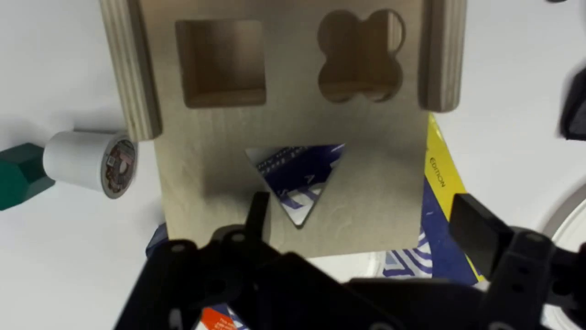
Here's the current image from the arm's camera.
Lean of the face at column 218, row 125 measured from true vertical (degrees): 89
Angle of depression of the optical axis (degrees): 72
